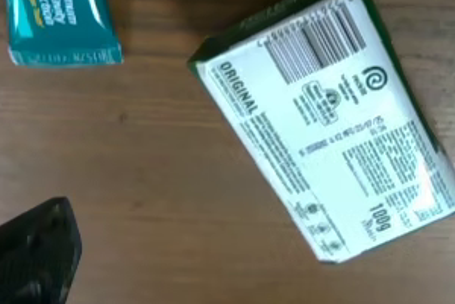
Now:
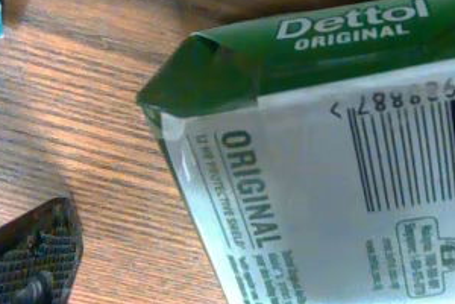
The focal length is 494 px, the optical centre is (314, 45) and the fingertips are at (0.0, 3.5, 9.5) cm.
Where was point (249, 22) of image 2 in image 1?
[230, 26]
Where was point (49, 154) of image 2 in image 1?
[153, 120]
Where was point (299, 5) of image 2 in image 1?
[249, 13]
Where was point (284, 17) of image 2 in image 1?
[243, 20]
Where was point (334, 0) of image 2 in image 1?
[264, 6]
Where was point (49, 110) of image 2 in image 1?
[149, 96]
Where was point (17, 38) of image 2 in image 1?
[128, 62]
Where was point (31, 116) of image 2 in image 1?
[141, 101]
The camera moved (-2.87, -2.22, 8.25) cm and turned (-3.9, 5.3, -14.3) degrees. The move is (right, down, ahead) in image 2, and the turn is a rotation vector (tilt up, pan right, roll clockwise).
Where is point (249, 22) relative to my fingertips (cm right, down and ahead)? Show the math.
Same point in image 1: (230, 26)
Lens distortion: small
With the camera's turn undone = (230, 26) rotated by (3.9, -5.3, 14.3) degrees = (194, -35)
Disparity in y = -35 - 22 = -57 px
Pixels from centre = -35 - 45 = -80 px
Depth = (focal length * move down - pixels from centre * move ahead) / disparity = (494 * (-2.22) - (-80) * 8.25) / (-57) = (-1096.68 - (-660)) / (-57) = -436.68 / (-57) = 7.7 cm
Right of the camera = (x - centre x) * depth / focal length = (249 - 314) * 7.7 / 494 = -1.0 cm
Down from the camera = (y - centre y) * depth / focal length = (22 - 45) * 7.7 / 494 = -0.4 cm
From the fingertips = (right, down, depth) - fingertips = (-1.0, -0.4, 7.7) - (0.0, 3.5, 9.5) = (-1.0, -3.9, -1.8) cm
Between the fingers? no
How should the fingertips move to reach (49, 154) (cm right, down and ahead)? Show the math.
Same point in image 1: (153, 120)
Lens distortion: small
With the camera's turn undone = (153, 120) rotated by (3.9, -5.3, 14.3) degrees = (92, 39)
Disparity in y = 39 - 154 = -115 px
Pixels from centre = 39 - 45 = -6 px
Depth = (focal length * move down - pixels from centre * move ahead) / disparity = (494 * (-2.22) - (-6) * 8.25) / (-115) = (-1096.68 - (-49.5)) / (-115) = -1047.18 / (-115) = 9.1 cm
Right of the camera = (x - centre x) * depth / focal length = (49 - 314) * 9.1 / 494 = -4.9 cm
Down from the camera = (y - centre y) * depth / focal length = (154 - 45) * 9.1 / 494 = 2.0 cm
From the fingertips = (right, down, depth) - fingertips = (-4.9, 2.0, 9.1) - (0.0, 3.5, 9.5) = (-4.9, -1.5, -0.4) cm
Between the fingers? maybe
